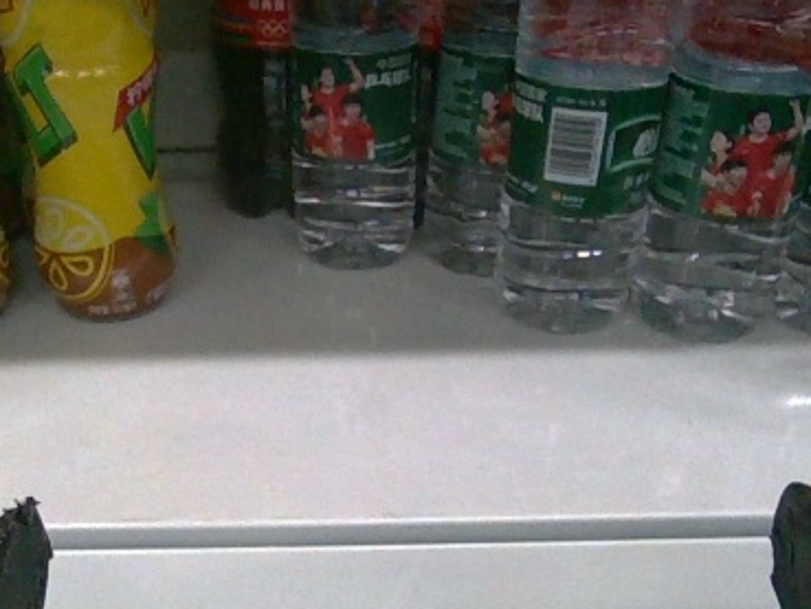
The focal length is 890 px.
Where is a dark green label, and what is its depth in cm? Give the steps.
Location: (585, 141)
Opposite edges: (515, 139), (653, 154)
Apparent span = √((653 - 515)² + (154 - 139)²) = 139 px
Real span ≈ 5.7 cm
Depth = focal length · real span / apparent span = 890 · 5.7 / 139 = 36.5 cm
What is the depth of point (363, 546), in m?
0.301
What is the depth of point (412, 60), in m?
0.422
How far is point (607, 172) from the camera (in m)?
0.365
